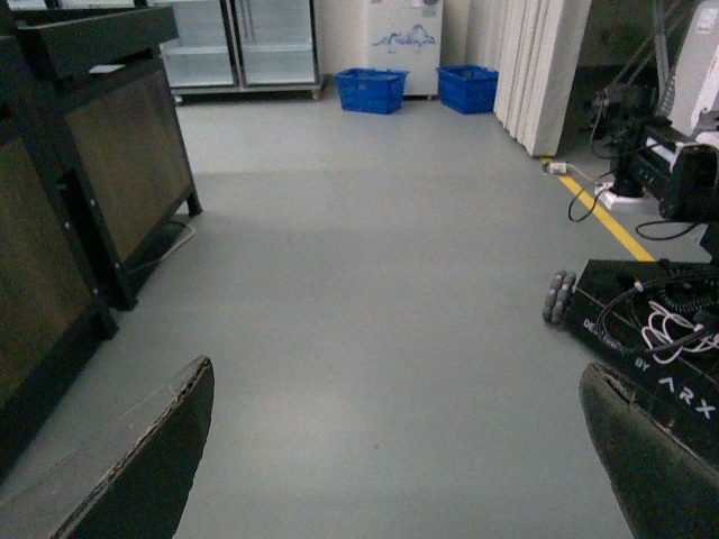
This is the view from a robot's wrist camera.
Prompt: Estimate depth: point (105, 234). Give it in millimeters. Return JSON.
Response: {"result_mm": 1154}

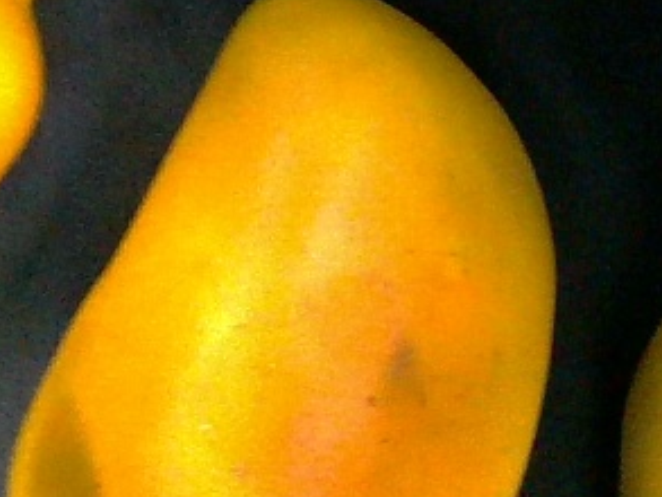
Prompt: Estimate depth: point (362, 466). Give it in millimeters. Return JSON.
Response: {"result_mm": 104}

